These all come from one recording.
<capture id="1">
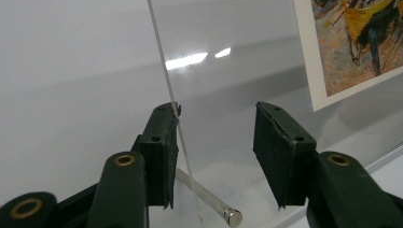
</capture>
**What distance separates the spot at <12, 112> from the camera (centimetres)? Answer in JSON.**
{"estimate_cm": 17}

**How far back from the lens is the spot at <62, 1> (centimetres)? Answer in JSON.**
{"estimate_cm": 25}

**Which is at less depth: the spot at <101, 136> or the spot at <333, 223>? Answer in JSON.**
{"estimate": "spot at <333, 223>"}

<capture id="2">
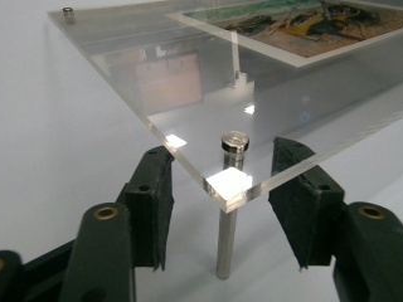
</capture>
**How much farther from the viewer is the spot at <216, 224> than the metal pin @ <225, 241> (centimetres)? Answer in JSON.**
{"estimate_cm": 3}

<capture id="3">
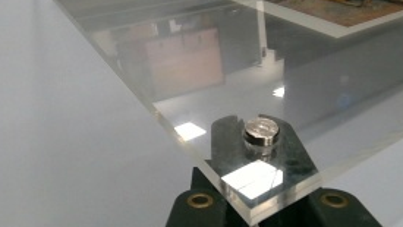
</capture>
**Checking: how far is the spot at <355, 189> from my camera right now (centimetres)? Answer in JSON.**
{"estimate_cm": 14}

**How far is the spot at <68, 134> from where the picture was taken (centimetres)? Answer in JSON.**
{"estimate_cm": 15}

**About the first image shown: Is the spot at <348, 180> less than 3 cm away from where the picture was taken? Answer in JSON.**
{"estimate": false}

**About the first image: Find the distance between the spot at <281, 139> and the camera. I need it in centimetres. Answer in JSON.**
{"estimate_cm": 8}

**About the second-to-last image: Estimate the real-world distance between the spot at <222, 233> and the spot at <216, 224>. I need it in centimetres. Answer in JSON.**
{"estimate_cm": 3}

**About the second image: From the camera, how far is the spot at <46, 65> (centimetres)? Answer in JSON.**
{"estimate_cm": 19}

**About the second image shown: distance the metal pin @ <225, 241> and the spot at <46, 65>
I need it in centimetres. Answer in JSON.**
{"estimate_cm": 18}

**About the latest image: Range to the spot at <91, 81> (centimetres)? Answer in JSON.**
{"estimate_cm": 17}

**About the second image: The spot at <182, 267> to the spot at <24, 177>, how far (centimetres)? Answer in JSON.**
{"estimate_cm": 9}

